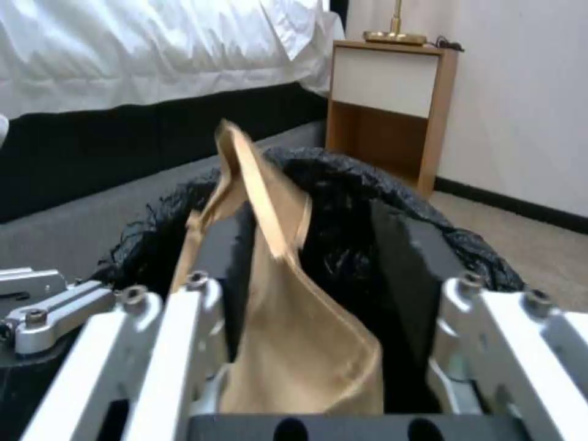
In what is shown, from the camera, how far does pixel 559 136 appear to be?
3.462 feet

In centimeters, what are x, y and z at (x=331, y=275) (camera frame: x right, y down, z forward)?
(3.0, 3.3, 23.8)

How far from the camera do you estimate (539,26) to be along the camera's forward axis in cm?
102.8

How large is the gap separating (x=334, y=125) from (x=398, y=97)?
0.277 meters

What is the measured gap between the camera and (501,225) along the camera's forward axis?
1.091 m

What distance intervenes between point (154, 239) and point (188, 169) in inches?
25.32

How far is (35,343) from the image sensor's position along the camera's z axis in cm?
10.6

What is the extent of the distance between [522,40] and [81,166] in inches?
54.75

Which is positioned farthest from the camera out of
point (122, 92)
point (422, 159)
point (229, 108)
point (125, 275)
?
point (422, 159)

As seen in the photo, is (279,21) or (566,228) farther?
(566,228)

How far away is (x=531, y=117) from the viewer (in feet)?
3.571

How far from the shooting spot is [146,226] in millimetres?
174

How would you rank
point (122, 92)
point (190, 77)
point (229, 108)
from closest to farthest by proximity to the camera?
point (122, 92), point (190, 77), point (229, 108)

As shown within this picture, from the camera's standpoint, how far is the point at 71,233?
0.579 metres

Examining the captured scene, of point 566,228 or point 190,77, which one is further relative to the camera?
point 566,228

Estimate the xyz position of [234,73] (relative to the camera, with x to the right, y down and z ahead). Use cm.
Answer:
(-15.7, -30.0, 80.1)

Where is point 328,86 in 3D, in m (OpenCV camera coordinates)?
(0.141, -0.403, 1.182)

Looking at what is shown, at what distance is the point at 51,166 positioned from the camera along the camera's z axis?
1.770 feet

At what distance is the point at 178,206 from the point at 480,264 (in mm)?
181

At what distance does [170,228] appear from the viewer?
7.03 inches

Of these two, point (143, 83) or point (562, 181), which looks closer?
point (143, 83)

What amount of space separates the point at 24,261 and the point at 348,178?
0.612m

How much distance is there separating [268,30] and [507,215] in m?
1.030
